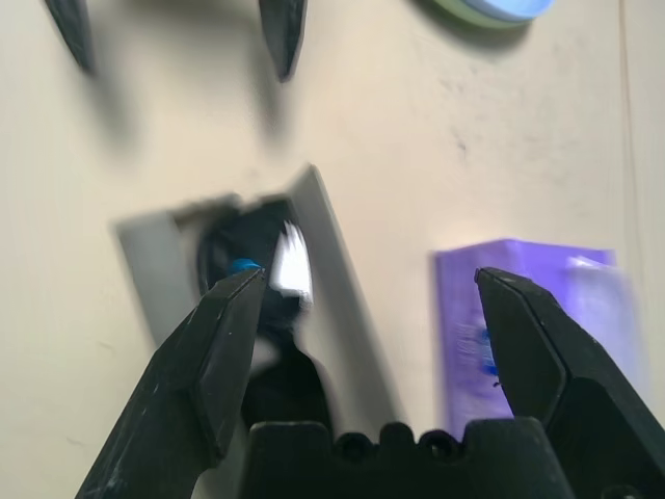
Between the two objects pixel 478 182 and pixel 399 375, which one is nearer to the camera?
pixel 399 375

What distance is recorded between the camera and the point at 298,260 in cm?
20.7

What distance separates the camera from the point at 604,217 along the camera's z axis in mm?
379

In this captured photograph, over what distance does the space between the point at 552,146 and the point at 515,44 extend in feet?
0.32

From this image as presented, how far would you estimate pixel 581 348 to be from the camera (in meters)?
0.08

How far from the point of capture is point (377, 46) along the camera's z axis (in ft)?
0.92

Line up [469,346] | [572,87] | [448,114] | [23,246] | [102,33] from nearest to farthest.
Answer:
[23,246], [102,33], [469,346], [448,114], [572,87]

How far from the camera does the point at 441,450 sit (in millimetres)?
61

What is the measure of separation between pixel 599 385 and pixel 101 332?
179 millimetres

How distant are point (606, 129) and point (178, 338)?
0.47 metres

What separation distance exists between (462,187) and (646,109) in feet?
1.09

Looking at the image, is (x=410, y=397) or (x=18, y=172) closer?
(x=18, y=172)

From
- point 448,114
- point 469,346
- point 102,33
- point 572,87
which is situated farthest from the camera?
point 572,87

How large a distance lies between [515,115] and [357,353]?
259 mm

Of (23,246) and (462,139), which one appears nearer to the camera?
(23,246)

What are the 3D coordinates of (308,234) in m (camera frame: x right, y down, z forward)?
(-0.010, -0.008, 0.211)

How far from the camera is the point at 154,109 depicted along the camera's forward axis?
0.20 m

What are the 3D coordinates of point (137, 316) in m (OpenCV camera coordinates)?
(-0.085, 0.030, 0.183)

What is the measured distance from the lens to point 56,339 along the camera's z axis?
0.17m

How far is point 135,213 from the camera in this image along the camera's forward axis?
7.49 inches

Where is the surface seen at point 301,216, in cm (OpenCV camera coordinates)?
(-1.3, -1.7, 21.2)

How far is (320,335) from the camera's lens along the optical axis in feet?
0.72

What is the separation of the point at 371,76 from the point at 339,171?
0.08 meters
